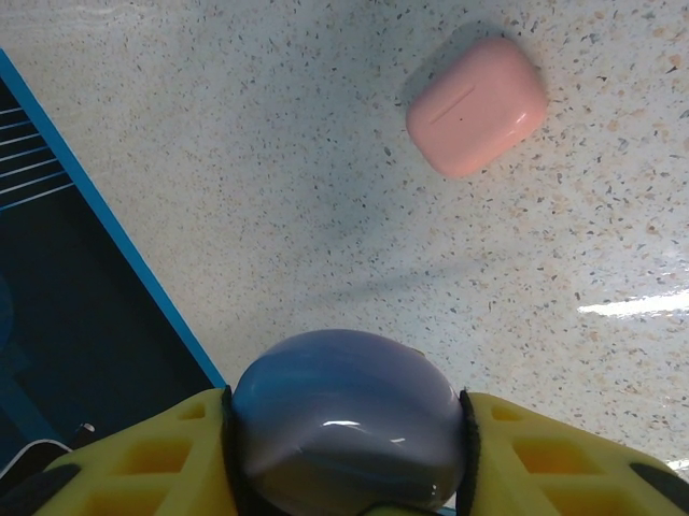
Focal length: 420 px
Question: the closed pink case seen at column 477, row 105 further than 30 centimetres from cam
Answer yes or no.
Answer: no

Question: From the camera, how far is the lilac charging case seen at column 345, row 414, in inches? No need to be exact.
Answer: roughly 3 inches

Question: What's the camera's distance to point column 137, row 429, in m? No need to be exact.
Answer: roughly 0.07 metres

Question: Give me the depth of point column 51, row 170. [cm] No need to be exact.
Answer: roughly 55 centimetres

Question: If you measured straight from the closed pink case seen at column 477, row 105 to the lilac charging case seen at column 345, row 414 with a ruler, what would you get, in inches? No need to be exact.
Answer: roughly 6 inches

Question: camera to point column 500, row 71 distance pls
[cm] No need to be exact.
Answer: roughly 16 centimetres

